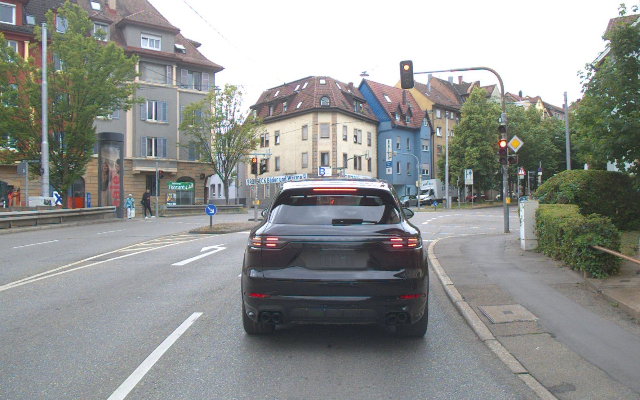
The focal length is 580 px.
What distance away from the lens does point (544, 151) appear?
6773 cm

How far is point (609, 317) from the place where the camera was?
654 centimetres

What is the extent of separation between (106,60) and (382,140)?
53.8 meters

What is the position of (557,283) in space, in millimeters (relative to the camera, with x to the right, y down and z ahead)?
(3547, 1187, 8645)

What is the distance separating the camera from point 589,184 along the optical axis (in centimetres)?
1579

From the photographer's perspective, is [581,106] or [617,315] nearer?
[617,315]

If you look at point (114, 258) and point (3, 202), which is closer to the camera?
point (114, 258)

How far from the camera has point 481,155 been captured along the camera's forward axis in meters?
63.5

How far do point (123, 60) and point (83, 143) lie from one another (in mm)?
4509

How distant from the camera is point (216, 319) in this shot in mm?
7094

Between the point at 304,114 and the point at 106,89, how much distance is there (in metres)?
43.6

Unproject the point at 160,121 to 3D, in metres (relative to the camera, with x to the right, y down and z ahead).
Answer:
(-14.72, -6.88, 54.02)

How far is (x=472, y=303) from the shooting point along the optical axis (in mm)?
7656

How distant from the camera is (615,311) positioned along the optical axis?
267 inches

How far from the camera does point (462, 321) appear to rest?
273 inches

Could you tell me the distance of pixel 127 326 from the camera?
6629 millimetres

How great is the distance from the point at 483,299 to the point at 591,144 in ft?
35.3

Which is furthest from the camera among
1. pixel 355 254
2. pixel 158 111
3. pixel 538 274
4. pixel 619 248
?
pixel 158 111

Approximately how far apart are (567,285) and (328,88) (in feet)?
213

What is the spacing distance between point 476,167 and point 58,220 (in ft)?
153

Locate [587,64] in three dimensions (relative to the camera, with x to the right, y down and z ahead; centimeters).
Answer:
(760, -367, 1637)

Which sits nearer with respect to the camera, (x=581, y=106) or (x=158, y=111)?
(x=581, y=106)

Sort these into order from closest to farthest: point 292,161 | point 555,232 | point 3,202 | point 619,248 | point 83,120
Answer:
1. point 619,248
2. point 555,232
3. point 3,202
4. point 83,120
5. point 292,161
